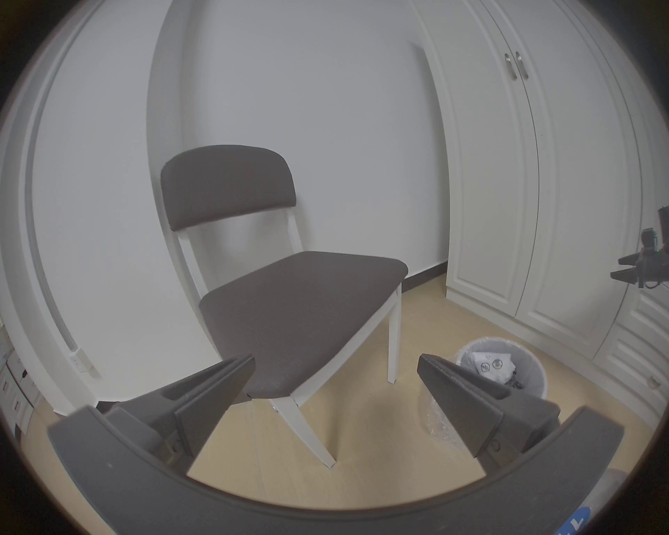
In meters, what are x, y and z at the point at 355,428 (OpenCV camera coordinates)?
(0.062, 0.469, 0.415)

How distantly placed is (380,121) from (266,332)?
96.6 centimetres

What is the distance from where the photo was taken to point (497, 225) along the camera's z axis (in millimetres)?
554

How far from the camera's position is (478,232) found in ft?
2.11

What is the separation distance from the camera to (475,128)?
48.0cm

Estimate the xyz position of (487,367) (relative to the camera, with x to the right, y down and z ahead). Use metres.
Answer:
(0.362, 0.236, 0.310)

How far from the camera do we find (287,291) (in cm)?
33.7

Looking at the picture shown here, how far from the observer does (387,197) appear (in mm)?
830

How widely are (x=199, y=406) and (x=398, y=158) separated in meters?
1.02

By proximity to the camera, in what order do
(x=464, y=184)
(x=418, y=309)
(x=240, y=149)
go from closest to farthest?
(x=240, y=149)
(x=464, y=184)
(x=418, y=309)

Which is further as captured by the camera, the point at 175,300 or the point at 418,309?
the point at 418,309

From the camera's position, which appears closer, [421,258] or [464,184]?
[464,184]

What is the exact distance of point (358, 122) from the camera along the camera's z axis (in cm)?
66.6

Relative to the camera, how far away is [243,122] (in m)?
0.51

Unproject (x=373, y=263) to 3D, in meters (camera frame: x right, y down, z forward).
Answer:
(0.089, -0.011, 0.407)

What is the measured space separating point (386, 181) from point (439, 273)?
0.75m

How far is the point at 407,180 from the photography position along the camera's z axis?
84.5 cm

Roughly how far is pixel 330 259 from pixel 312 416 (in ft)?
1.62

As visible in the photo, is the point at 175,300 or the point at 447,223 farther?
the point at 447,223

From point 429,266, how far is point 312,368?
3.681ft

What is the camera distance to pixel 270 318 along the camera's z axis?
0.26 metres

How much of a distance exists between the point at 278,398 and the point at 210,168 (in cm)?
50.8

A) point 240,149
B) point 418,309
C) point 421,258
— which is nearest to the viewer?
point 240,149
